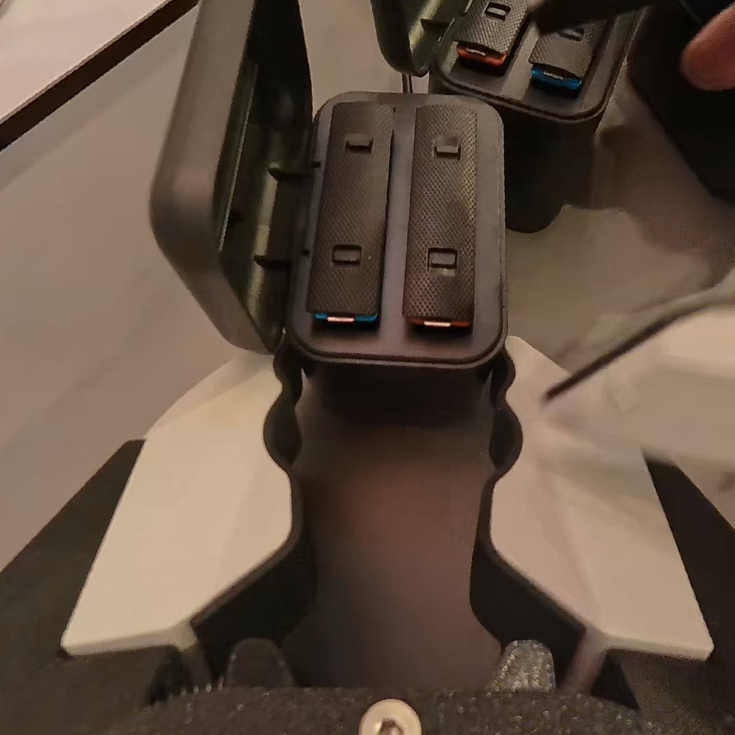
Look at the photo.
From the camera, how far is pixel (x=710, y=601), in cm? 6.3 cm
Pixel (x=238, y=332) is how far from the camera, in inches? 4.0 in
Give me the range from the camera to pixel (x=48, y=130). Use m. 0.202 m
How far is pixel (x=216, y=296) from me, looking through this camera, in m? 0.088 m
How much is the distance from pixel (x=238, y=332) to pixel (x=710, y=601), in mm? 87 mm
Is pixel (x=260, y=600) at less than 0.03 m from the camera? no
